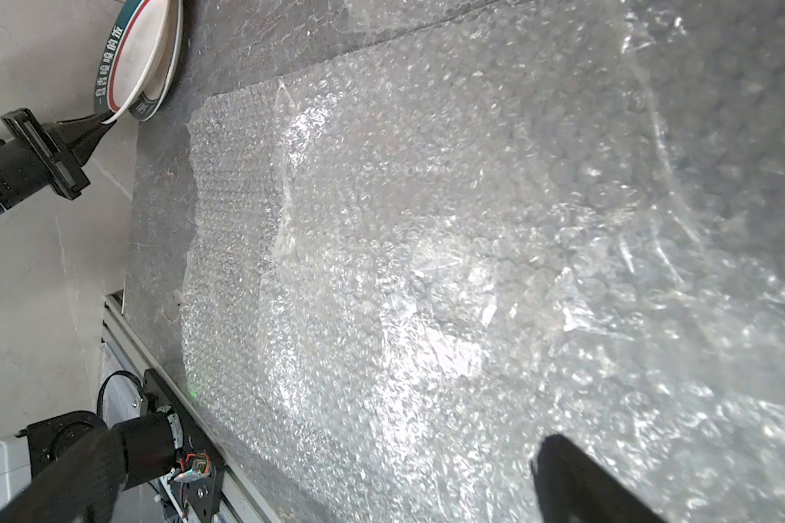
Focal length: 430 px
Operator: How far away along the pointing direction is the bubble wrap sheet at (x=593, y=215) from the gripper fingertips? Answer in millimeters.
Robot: 106
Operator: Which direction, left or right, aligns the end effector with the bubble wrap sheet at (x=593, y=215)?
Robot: right
